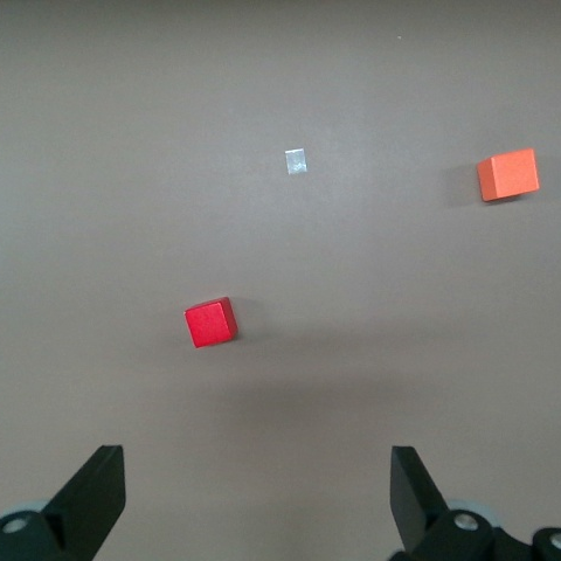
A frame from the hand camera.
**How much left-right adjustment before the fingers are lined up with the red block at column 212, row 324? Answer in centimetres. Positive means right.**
-8.4

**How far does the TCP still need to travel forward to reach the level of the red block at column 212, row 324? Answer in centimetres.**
39.7

